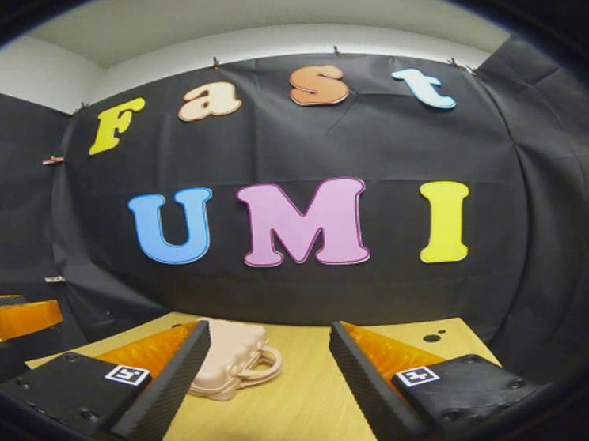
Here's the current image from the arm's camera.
Query: distance from camera to the spot at [131, 270]? A rough figure will do.
Result: about 77 centimeters
Query: Give the depth of the spot at [182, 93] relative to the camera. A rough figure will do.
Result: about 72 centimeters
Query: Where along the depth axis is the spot at [226, 379], counting from the camera? A rough figure will do.
Result: about 39 centimeters
Query: Camera-to-spot at [106, 323] range? A rough figure will do.
Result: about 74 centimeters
Query: The spot at [194, 314]: less than 200 centimeters from camera? Return a boolean.
Result: true
Query: Find the depth of the spot at [105, 180]. A rough figure will do.
Result: about 71 centimeters
Query: In this picture, how far from the camera is the spot at [369, 365]? A rough figure will do.
Result: about 9 centimeters
